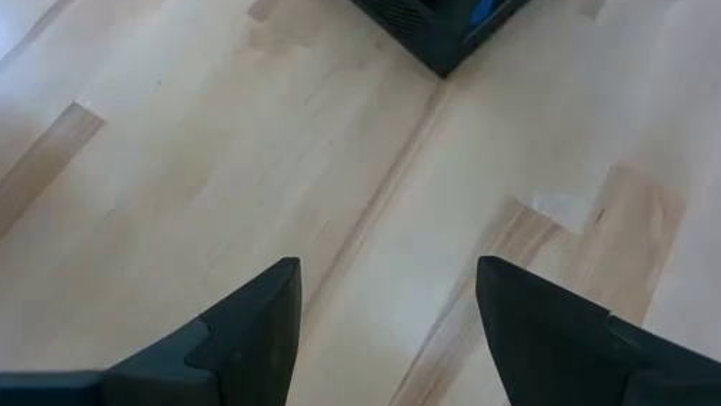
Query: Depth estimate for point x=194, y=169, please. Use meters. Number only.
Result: 0.236
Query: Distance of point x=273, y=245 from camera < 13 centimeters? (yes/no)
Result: no
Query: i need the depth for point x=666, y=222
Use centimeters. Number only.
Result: 24.4
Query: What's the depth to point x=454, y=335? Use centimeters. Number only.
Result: 22.1
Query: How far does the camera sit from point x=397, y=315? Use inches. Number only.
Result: 8.7
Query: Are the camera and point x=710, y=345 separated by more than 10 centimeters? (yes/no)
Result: yes
